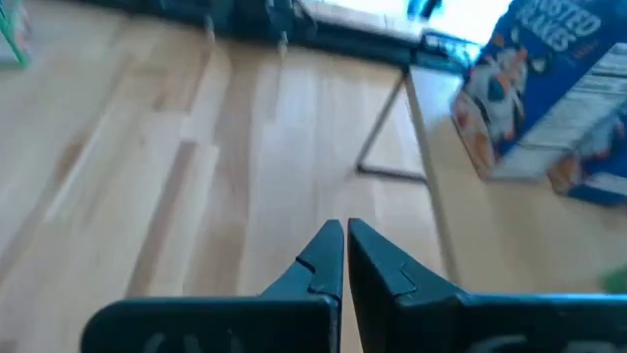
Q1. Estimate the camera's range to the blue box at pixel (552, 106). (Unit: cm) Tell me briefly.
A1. About 16.5 cm from the camera.

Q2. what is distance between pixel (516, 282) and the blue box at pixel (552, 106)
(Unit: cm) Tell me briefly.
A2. They're about 9.5 cm apart.

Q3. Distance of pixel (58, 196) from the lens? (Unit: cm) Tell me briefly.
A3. I'd say 30.0 cm.

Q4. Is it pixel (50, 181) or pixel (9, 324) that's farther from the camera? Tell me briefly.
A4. Pixel (50, 181), it's more distant.

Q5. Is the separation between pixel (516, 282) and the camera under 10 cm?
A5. No

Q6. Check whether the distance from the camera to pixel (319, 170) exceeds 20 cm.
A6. Yes

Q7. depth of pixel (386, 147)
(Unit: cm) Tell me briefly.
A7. About 42.3 cm from the camera.

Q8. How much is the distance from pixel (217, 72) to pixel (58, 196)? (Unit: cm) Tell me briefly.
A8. It's about 23.7 cm.

